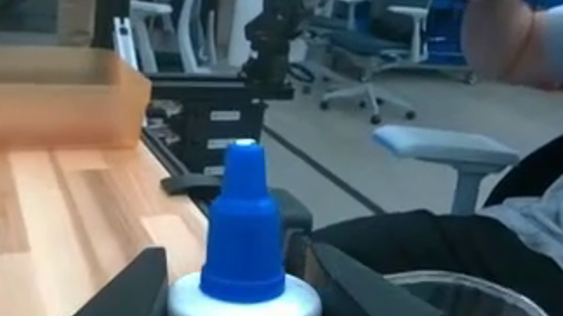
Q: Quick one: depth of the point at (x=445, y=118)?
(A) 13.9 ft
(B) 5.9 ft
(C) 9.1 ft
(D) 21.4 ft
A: A
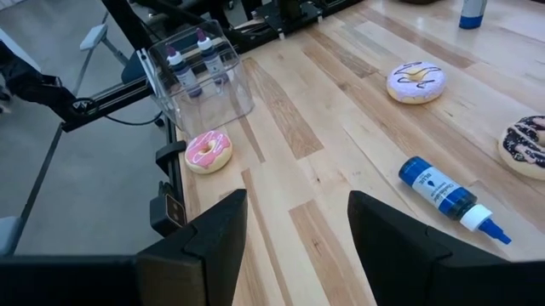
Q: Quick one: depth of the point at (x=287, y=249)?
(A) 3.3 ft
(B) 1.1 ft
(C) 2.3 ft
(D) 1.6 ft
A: B
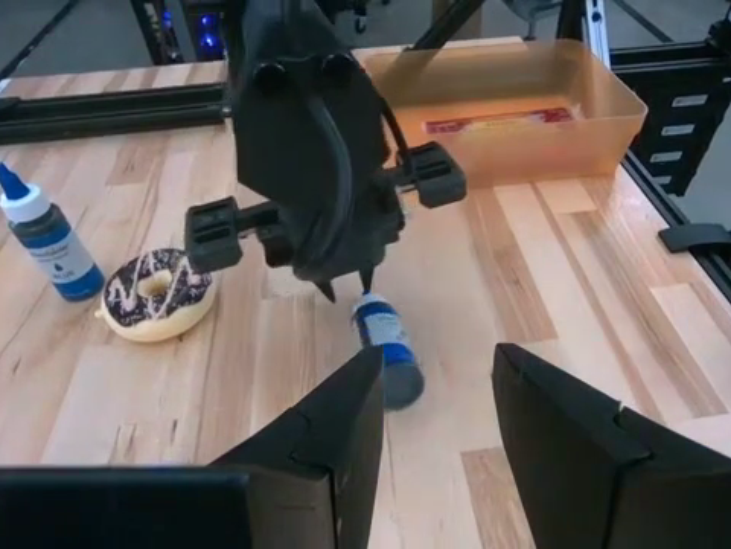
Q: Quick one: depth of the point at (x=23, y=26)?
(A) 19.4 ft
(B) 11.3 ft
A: B
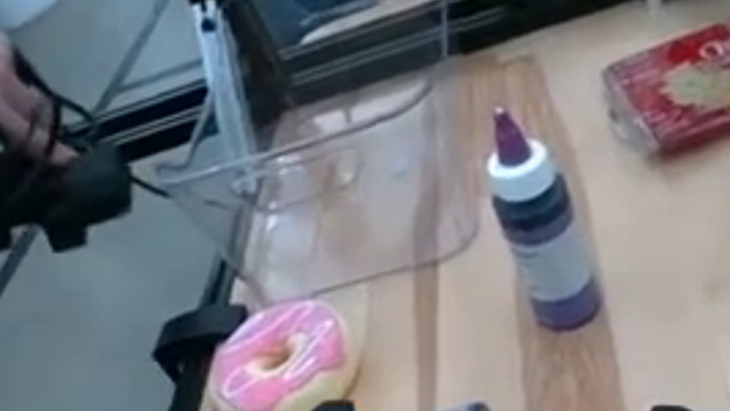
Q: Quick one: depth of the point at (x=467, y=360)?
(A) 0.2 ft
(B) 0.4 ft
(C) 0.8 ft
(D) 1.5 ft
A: D
